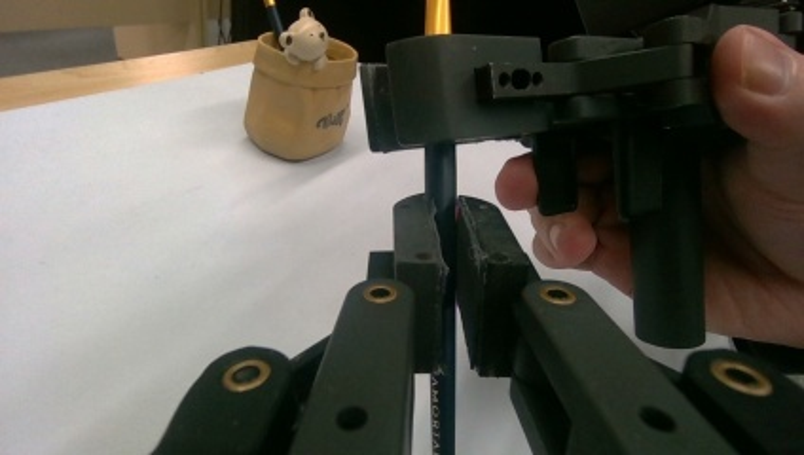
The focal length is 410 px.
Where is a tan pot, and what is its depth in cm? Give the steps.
Pixel: (298, 93)
Opposite edges: (252, 77), (350, 93)
Size in pixels = sqrt((350 - 252)^2 + (93 - 77)^2) = 99 px
Real size: about 7.1 cm
Distance from the camera = focal length * real size / size in pixels = 410 * 7.1 / 99 = 29.4 cm
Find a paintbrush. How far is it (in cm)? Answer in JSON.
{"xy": [438, 179], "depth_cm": 9.5}
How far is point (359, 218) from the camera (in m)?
0.284
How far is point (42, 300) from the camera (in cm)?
18.5
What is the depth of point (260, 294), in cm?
21.6
